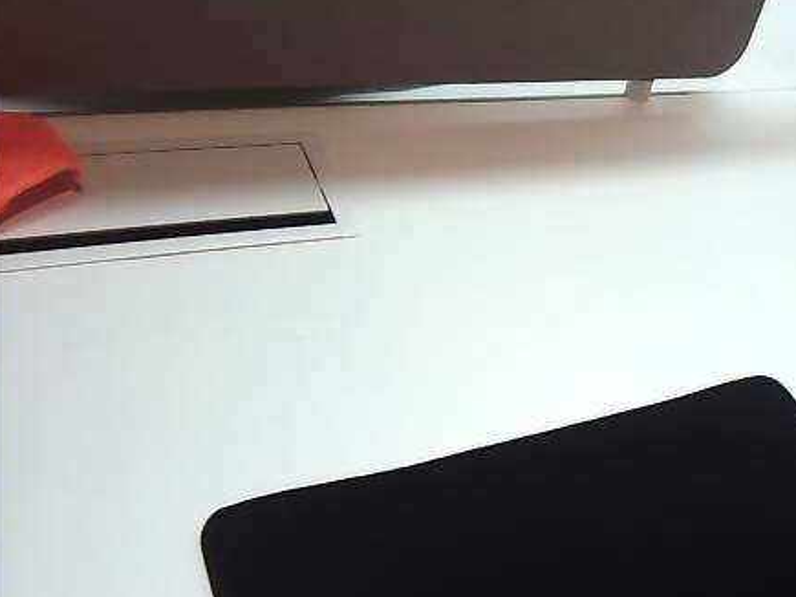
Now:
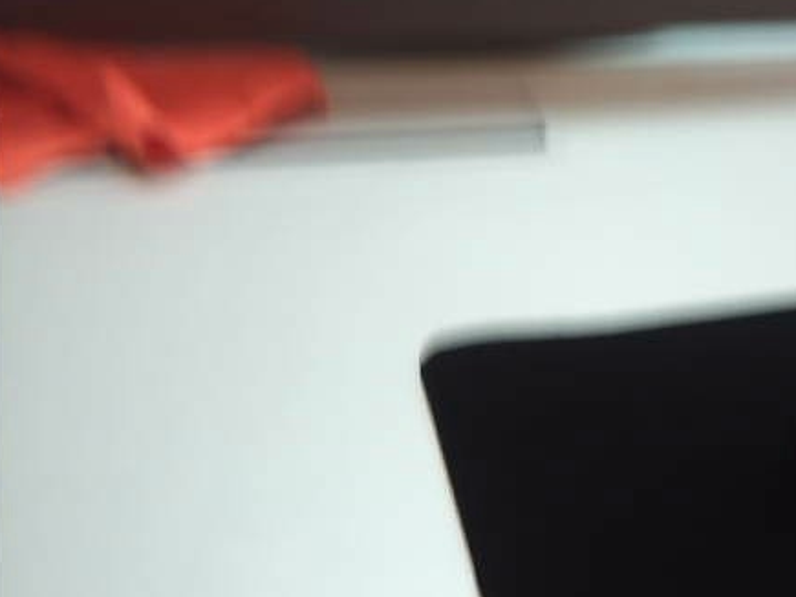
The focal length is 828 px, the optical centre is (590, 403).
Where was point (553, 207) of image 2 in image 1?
[341, 309]
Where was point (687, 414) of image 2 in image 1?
[475, 564]
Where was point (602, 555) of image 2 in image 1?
out of view
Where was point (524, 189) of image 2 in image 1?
[309, 285]
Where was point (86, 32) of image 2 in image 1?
out of view
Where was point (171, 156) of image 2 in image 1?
out of view
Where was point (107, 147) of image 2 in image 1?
out of view
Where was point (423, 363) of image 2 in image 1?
[202, 526]
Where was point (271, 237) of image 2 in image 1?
[21, 365]
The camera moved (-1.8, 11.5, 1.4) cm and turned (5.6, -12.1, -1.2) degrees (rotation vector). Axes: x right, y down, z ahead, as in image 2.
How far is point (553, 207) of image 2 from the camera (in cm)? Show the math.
Same point in image 1: (341, 309)
Lens distortion: small
Without the rotation = (341, 309) rotated by (-5.6, 12.1, 1.2) degrees = (525, 390)
Parallax in y = 390 − 207 = 183 px
Pixels from centre = 390 − 403 = -13 px
Depth = (focal length × move down − pixels from centre × move ahead) / parallax = (828 × 11.5 − (-13) × 1.4) / 183 = (9522 − (-18.2)) / 183 = 9540.2 / 183 = 52.1 cm
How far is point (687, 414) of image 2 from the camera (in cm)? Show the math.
Same point in image 1: (475, 564)
Lens distortion: small
Without the rotation = (475, 564) rotated by (-5.6, 12.1, 1.2) degrees = (646, 648)
Parallax in y = 648 − 414 = 234 px
Pixels from centre = 648 − 403 = 245 px
Depth = (focal length × move down − pixels from centre × move ahead) / parallax = (828 × 11.5 − 245 × 1.4) / 234 = (9522 − 343) / 234 = 9179 / 234 = 39.2 cm
